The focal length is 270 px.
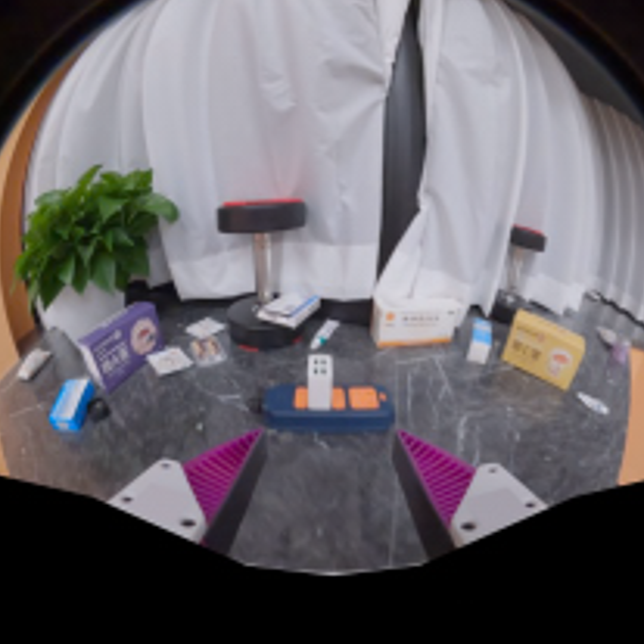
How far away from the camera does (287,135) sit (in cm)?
39.5

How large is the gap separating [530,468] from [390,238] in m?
0.470

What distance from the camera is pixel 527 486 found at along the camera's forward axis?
0.209m

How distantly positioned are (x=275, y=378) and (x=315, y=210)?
1.023 ft

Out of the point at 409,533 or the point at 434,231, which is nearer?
the point at 409,533

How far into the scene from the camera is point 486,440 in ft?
0.966

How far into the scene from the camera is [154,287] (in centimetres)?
69.8

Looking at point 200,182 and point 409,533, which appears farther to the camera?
point 200,182

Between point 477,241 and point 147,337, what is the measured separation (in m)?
0.675

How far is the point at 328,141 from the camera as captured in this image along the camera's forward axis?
384 millimetres

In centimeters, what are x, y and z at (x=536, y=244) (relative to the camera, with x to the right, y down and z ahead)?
(53.7, -20.2, 50.3)

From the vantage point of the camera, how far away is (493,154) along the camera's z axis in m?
0.368

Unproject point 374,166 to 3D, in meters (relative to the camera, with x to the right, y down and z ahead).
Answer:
(0.093, -0.284, 0.431)

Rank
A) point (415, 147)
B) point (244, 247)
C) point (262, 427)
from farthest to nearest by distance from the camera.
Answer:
point (244, 247), point (415, 147), point (262, 427)

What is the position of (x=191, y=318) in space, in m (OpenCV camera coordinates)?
(-0.321, -0.009, 0.615)

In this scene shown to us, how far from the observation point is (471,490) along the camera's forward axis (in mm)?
75

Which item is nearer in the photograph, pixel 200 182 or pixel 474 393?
pixel 474 393

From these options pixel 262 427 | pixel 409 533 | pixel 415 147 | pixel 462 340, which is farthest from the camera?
pixel 462 340

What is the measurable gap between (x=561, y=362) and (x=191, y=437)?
0.632 m

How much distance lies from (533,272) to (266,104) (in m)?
0.834

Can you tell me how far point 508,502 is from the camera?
5.9 cm

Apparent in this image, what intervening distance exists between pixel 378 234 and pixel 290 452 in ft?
1.311

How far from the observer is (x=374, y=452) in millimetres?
296
